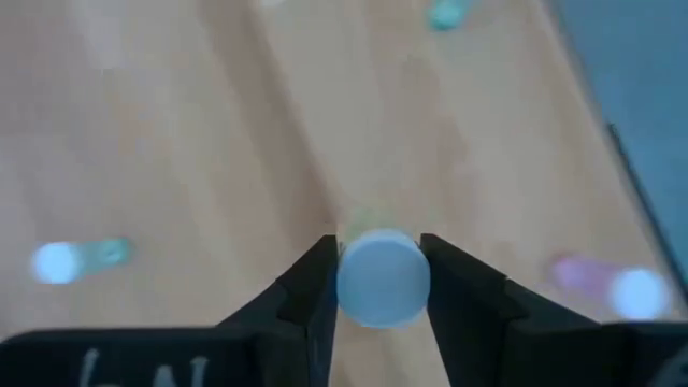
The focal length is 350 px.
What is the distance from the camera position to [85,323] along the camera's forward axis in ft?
0.923

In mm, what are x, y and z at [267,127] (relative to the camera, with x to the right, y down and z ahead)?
(-63, -51, 286)

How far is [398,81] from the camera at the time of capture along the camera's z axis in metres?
0.242

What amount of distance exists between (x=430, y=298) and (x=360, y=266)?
21 millimetres

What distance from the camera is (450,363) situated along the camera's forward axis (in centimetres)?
8.0

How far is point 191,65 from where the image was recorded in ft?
0.943

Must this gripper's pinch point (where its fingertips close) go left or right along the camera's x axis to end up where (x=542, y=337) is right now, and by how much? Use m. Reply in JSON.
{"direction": "right", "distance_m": 0.018}

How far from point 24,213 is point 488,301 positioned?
365 mm

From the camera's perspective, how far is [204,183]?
0.935 ft

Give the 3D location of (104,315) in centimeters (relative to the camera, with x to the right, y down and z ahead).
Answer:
(-19.6, 10.4, 28.2)

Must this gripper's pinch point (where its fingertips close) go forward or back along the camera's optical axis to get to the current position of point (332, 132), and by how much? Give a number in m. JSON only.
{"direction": "forward", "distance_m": 0.131}

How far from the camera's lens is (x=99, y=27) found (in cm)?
28.8

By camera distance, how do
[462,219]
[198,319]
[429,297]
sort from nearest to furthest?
[429,297]
[462,219]
[198,319]

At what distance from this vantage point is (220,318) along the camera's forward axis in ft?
0.925

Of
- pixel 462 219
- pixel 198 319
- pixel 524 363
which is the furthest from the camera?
pixel 198 319

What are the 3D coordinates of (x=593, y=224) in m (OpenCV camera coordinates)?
(0.175, 0.024, 0.239)

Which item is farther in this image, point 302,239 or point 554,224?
point 302,239

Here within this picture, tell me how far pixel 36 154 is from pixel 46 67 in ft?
0.242

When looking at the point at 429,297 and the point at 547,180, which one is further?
the point at 547,180

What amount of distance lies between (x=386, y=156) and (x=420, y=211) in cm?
4.5

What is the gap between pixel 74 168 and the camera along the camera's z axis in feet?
0.935

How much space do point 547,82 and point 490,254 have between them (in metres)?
0.128

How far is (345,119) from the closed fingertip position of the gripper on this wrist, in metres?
0.148

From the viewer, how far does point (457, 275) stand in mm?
76

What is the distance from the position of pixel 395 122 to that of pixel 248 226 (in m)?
0.144

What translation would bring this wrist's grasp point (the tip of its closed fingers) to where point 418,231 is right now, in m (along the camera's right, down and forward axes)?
(0.041, 0.011, 0.129)
